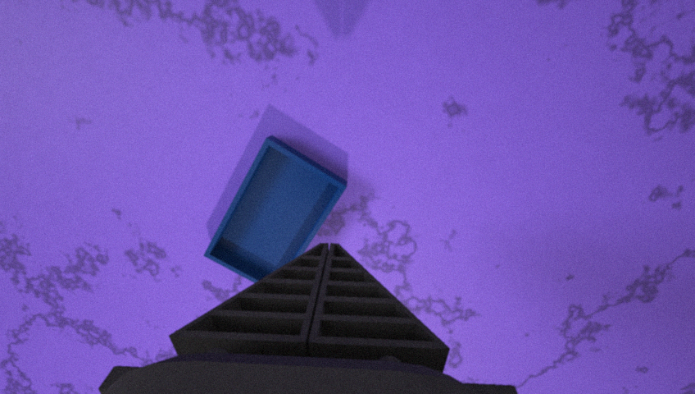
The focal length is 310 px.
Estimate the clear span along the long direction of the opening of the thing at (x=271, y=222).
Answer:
7 cm
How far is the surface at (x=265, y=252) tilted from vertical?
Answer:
90°
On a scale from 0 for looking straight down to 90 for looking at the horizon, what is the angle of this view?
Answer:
18°
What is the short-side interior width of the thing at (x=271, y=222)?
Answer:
4 cm
